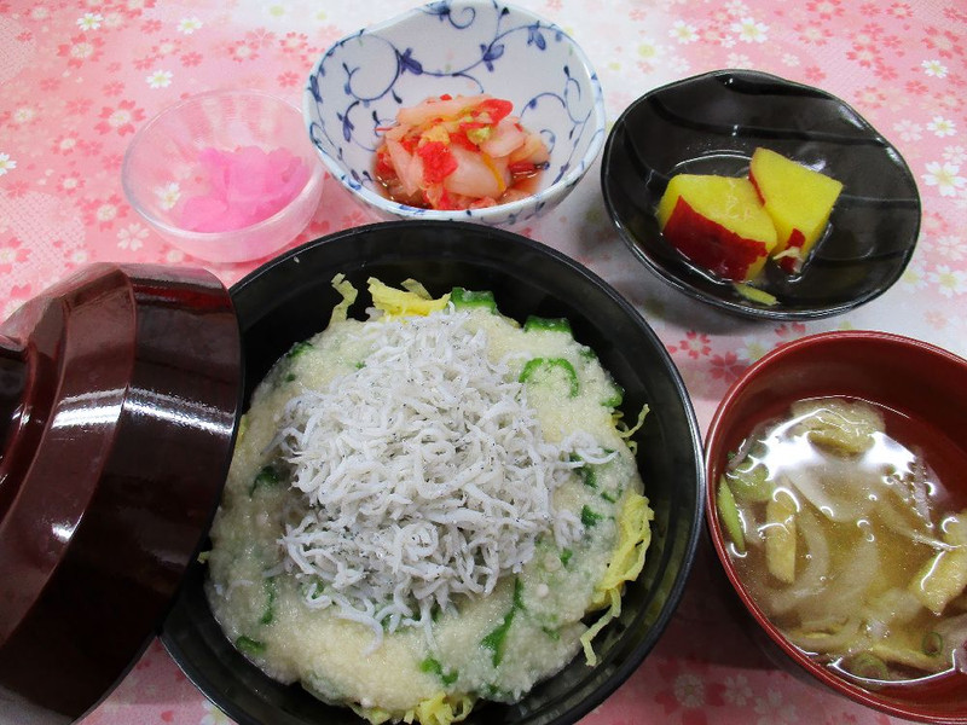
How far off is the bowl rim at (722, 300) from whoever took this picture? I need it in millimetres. 324 mm, roughly.
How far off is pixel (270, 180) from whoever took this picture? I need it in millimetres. 362 mm, roughly.
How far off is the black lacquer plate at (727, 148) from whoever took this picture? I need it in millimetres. 384 mm, roughly.
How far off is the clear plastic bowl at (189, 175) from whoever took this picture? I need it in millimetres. 382 mm, roughly.
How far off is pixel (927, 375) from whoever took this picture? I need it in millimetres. 291 mm, roughly.
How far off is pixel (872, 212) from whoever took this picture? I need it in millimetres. 356 mm, roughly.
